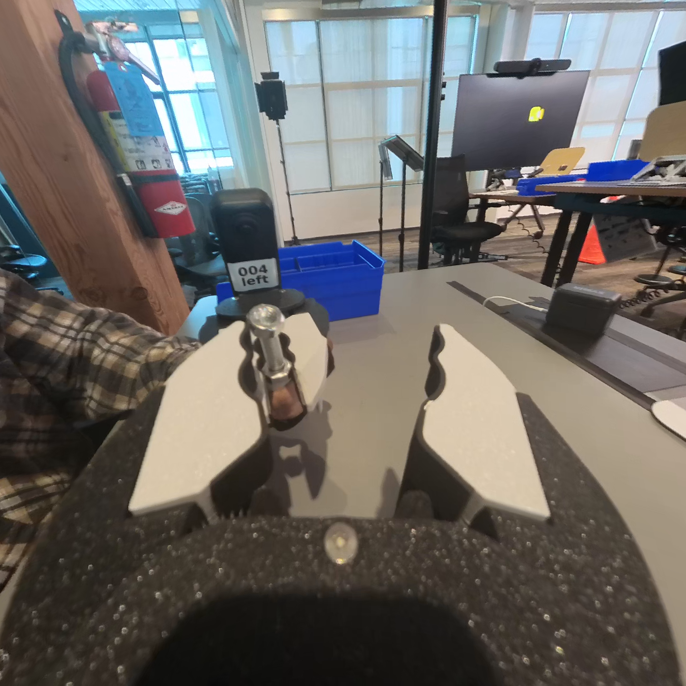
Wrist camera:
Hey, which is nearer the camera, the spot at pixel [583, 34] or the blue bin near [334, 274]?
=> the blue bin near [334, 274]
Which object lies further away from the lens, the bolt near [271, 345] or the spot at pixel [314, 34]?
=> the spot at pixel [314, 34]
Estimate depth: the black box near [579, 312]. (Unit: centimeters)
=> 43 cm
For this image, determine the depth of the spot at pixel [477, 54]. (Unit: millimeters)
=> 4214 mm
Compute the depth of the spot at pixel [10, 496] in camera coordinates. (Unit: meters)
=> 0.26 m
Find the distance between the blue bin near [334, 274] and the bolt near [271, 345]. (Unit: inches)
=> 14 in
